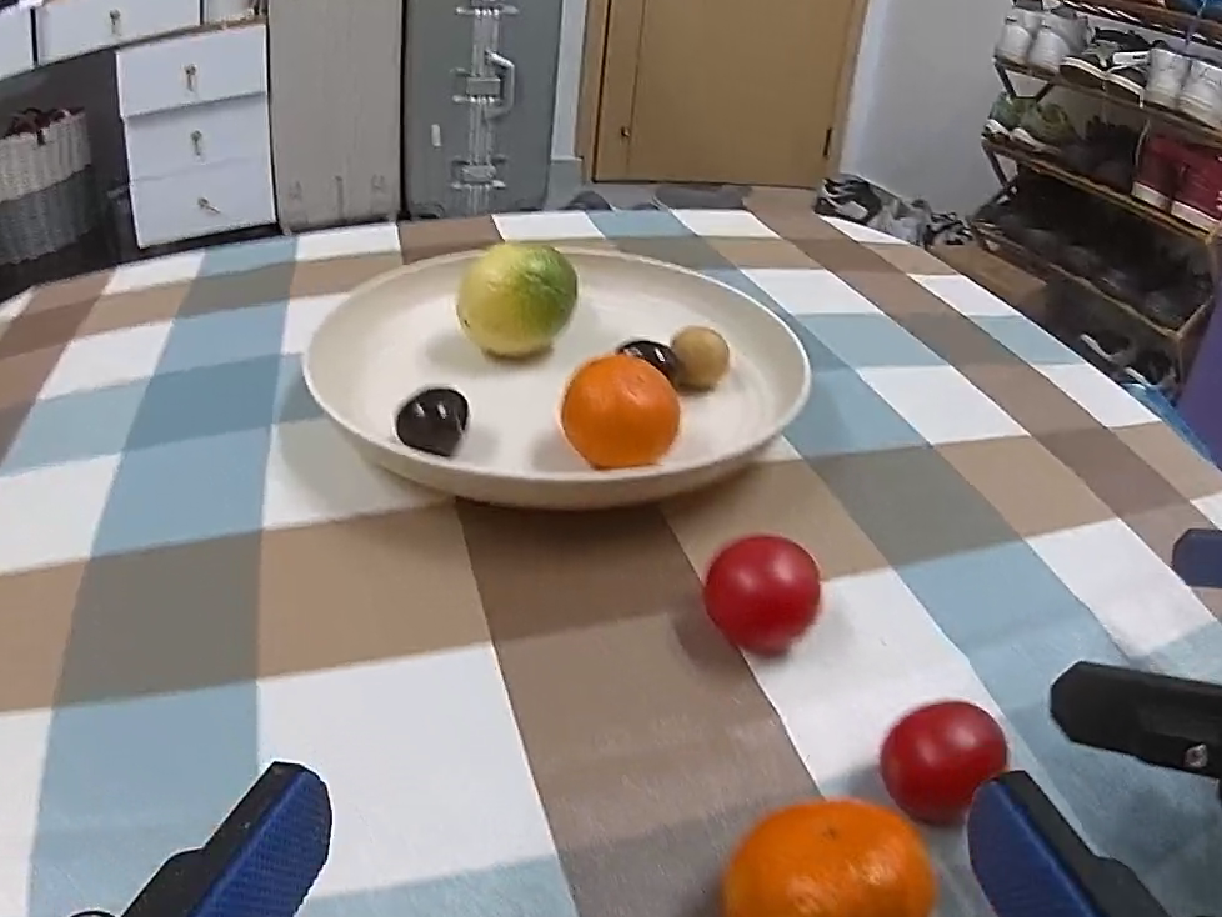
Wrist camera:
Of the two, the orange at pixel (826,890) and the red fruit at pixel (764,585), the farther is the red fruit.
The cream plate at pixel (395,337) appears at a camera distance of 31.7 cm.
To grasp the red fruit at pixel (764,585), the gripper must open about 3.1 cm.
